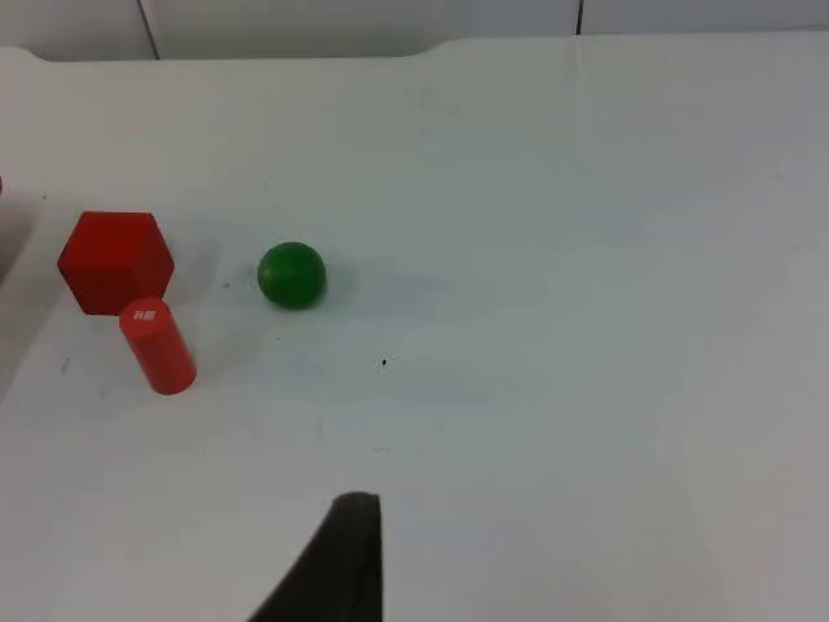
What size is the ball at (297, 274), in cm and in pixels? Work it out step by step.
Real size ≈ 4.3 cm
Endpoints: (258, 274), (325, 274)
Size in the image = 325 − 258 = 67 px
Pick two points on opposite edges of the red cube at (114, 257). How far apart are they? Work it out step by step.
Real size ≈ 6.5 cm
Endpoints: (65, 278), (162, 238)
Size in the image = √((162 − 65)² + (278 − 238)²) = 105 px
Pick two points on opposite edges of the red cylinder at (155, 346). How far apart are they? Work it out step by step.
Real size ≈ 2.7 cm
Endpoints: (136, 356), (180, 334)
Size in the image = √((180 − 136)² + (356 − 334)²) = 49 px
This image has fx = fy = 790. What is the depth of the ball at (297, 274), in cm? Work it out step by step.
Distance from the camera = focal length × real size / size in the image = 790 × 4.3 / 67 = 50.7 cm
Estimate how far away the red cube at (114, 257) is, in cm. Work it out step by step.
Distance from the camera = focal length × real size / size in the image = 790 × 6.5 / 105 = 48.9 cm
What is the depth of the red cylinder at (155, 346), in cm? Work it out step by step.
Distance from the camera = focal length × real size / size in the image = 790 × 2.7 / 49 = 43.5 cm
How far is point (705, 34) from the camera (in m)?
0.714
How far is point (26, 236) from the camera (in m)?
0.584
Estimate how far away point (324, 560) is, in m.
0.091
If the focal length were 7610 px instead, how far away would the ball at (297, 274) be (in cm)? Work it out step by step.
Distance from the camera = focal length × real size / size in the image = 7610 × 4.3 / 67 = 488.4 cm
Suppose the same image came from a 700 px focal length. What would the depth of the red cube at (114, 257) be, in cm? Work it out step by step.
Distance from the camera = focal length × real size / size in the image = 700 × 6.5 / 105 = 43.3 cm
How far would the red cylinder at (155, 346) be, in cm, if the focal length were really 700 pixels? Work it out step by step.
Distance from the camera = focal length × real size / size in the image = 700 × 2.7 / 49 = 38.6 cm
